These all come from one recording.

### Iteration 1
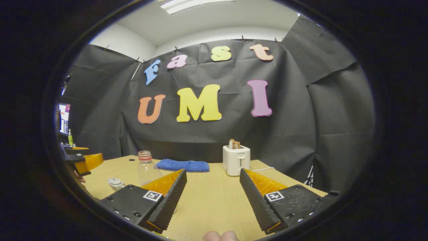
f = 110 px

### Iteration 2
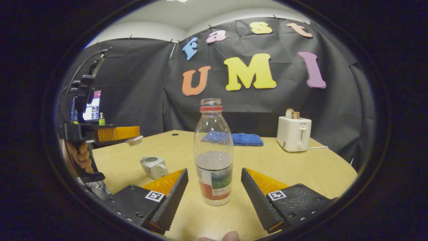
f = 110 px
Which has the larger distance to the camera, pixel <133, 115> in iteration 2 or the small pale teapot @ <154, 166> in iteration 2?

pixel <133, 115> in iteration 2

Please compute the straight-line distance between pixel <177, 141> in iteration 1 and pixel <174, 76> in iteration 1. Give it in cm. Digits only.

67.2

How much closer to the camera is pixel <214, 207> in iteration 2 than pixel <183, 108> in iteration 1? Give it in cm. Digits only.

67.3

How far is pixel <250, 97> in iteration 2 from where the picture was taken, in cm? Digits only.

71.0

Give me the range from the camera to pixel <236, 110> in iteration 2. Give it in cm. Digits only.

78.1

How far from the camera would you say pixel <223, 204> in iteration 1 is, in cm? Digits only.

28.0

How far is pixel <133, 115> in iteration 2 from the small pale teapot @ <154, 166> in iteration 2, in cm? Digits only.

96.4

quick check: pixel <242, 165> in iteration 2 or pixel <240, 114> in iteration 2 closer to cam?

pixel <242, 165> in iteration 2

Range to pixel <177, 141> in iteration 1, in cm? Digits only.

83.8

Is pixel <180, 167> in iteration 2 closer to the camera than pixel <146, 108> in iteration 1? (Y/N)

Y

